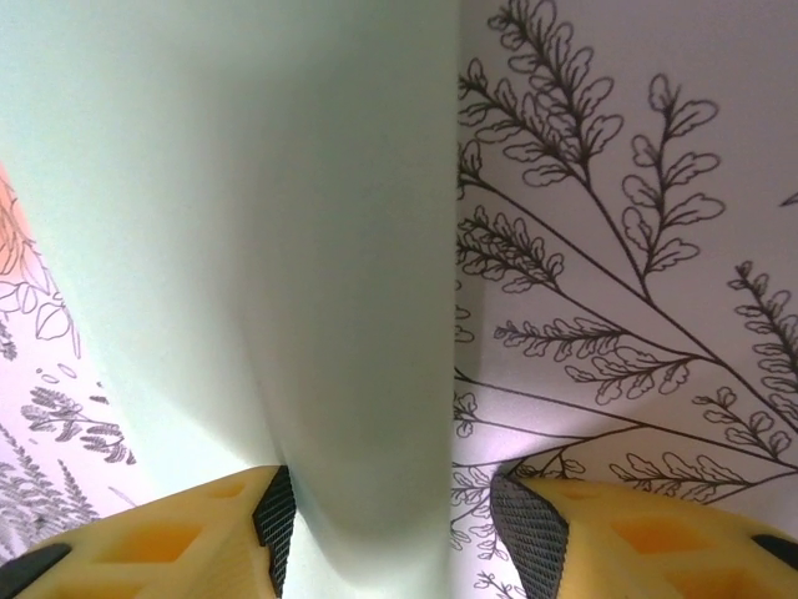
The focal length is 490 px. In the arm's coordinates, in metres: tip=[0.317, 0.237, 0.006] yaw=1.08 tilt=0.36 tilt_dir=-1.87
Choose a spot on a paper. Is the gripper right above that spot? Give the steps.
Paper: at (251, 187)
Where the gripper would land: (408, 484)
Error right in the image ≈ -0.024 m
Error up in the image ≈ 0.056 m
Image right, in the arm's axes = (cos(yaw), sin(yaw)) = (cos(1.08), sin(1.08)) = (0.471, 0.882)
Image up, in the arm's axes = (-sin(yaw), cos(yaw)) = (-0.882, 0.471)
Move = error right × image right + error up × image up = -0.024 × (0.471, 0.882) + 0.056 × (-0.882, 0.471) = (-0.061, 0.005) m
New position = tip + move = (0.317, 0.237) + (-0.061, 0.005) = (0.256, 0.242) m
Length of the move = √((-0.061)² + 0.005²) = 0.061 m
Lined up (within 0.02 m)? 0.061 ≥ 0.02, so no
